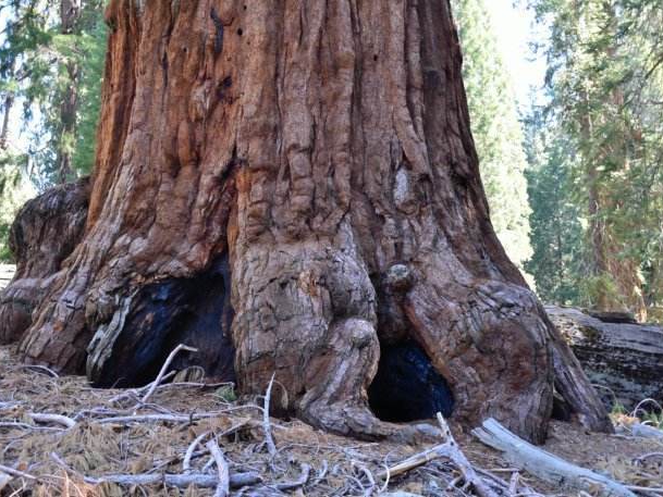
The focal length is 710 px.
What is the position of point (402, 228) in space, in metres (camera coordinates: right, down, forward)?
(0.39, -0.11, 3.97)

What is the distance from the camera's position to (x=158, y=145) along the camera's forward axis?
4.40 m

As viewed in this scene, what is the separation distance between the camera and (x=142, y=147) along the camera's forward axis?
4.42 metres

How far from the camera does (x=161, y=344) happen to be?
4110mm

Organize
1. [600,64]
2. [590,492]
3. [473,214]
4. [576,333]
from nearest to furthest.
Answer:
[590,492] < [473,214] < [576,333] < [600,64]

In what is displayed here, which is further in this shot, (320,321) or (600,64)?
(600,64)

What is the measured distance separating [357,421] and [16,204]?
15.5 meters

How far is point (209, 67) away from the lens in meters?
4.32

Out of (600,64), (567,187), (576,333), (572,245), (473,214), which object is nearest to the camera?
(473,214)

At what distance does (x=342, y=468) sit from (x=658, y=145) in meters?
10.4

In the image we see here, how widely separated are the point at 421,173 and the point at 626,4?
26.6ft

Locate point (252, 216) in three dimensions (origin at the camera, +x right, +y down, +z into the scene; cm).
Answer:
(-43, -17, 387)

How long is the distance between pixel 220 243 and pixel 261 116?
2.49ft

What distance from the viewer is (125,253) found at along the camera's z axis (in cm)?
409

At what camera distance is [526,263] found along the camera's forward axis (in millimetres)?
35189

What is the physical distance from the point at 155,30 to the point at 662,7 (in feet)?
28.8

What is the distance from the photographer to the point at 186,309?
13.7 feet

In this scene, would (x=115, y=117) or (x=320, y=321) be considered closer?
(x=320, y=321)

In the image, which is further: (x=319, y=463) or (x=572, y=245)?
(x=572, y=245)

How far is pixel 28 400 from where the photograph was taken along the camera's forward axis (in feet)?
10.8

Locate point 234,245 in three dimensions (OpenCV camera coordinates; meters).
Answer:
(-0.54, -0.02, 3.97)

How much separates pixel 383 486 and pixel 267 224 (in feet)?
6.10

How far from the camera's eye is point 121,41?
5.13 metres
